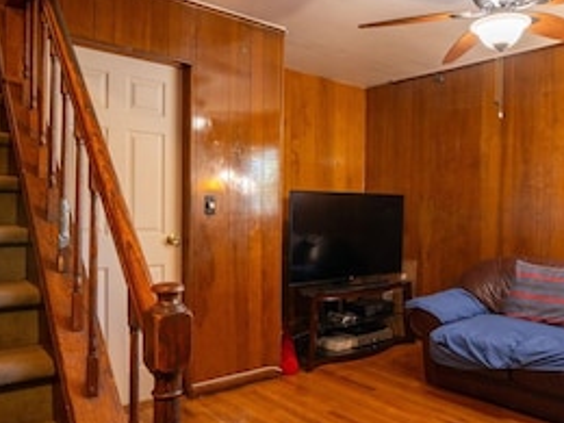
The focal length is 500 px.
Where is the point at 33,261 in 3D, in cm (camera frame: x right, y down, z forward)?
(-85, 18, 196)

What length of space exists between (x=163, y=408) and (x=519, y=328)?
2691mm

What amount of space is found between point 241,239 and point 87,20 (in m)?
1.64

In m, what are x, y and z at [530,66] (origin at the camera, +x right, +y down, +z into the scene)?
(2.01, -1.17, 3.75)

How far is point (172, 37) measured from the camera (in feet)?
10.9

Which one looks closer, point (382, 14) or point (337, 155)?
point (382, 14)

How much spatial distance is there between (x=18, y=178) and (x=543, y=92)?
3.51 metres

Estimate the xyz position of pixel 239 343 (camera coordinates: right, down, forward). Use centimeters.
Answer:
(-25, 93, 365)

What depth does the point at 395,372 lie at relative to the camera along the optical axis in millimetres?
3774

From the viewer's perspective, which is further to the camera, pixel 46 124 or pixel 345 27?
pixel 345 27

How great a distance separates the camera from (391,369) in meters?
3.83

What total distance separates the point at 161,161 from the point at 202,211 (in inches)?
16.2

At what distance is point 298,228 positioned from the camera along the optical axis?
4.04m

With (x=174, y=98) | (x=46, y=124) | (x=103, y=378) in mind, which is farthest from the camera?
(x=174, y=98)

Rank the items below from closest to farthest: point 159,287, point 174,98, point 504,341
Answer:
point 159,287 < point 504,341 < point 174,98

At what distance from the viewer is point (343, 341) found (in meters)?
4.12

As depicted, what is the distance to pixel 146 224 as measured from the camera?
3333 millimetres

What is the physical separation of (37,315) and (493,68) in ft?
12.3

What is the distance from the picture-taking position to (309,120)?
4776mm

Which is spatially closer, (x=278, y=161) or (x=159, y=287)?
(x=159, y=287)

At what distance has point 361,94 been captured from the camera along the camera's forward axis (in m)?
5.17

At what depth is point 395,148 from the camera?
16.0ft

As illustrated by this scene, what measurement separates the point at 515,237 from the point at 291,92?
2.35m
